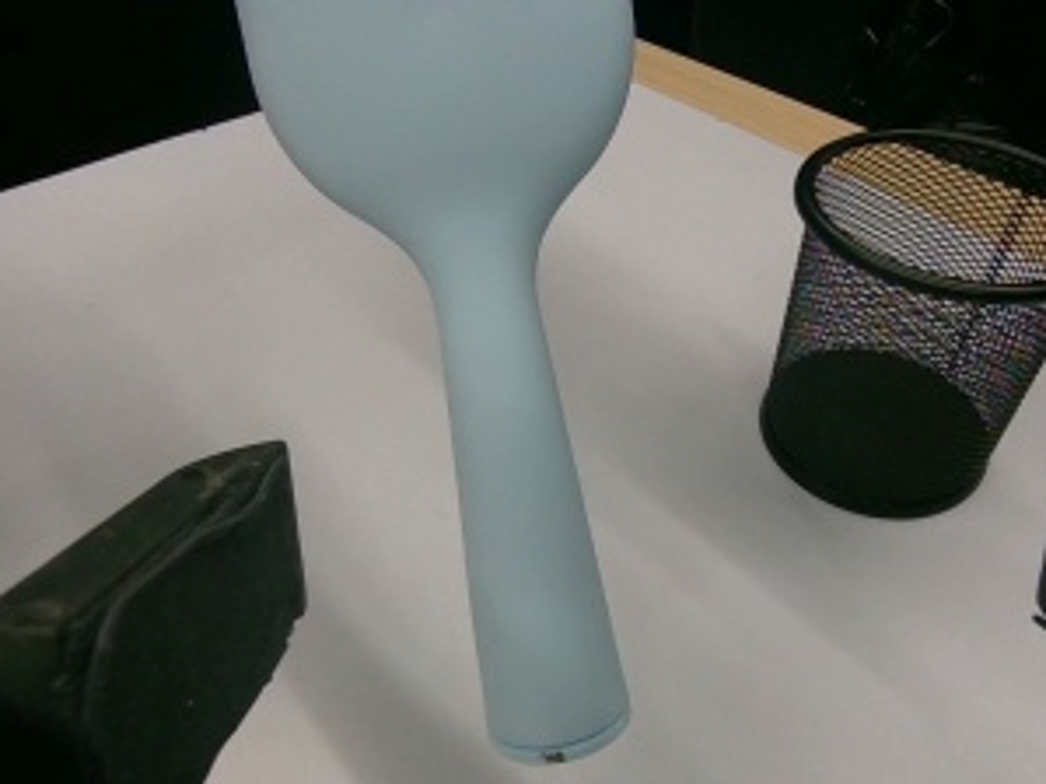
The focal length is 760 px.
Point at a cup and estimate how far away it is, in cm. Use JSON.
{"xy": [963, 236], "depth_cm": 26.1}
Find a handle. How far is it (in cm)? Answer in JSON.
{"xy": [543, 624], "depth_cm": 14.9}
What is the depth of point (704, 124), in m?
0.47
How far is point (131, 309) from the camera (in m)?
0.34
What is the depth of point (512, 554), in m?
0.15
